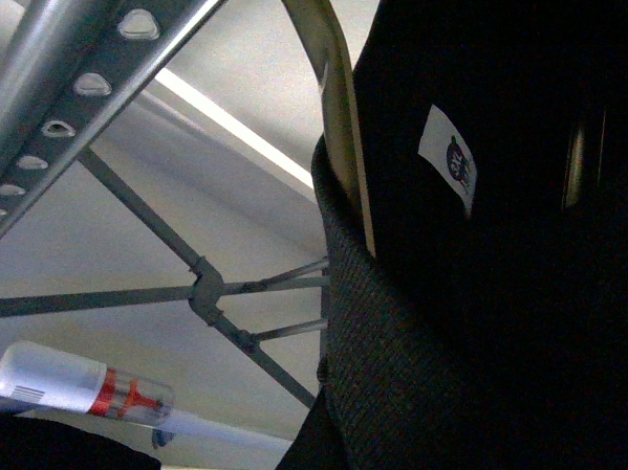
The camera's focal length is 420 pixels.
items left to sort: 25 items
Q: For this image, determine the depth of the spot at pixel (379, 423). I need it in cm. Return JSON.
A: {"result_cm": 6.1}
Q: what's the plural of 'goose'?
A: the plural of 'goose' is 'geese'.
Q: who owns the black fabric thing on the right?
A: i can't tell who owns it from a photo.
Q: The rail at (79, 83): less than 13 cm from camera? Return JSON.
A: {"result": false}
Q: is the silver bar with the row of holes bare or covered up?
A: bare, at least the visible part
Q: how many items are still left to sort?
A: there are 25 items left to sort.
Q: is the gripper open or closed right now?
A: i can't tell, because the gripper's jaws aren't clear enough in this view.
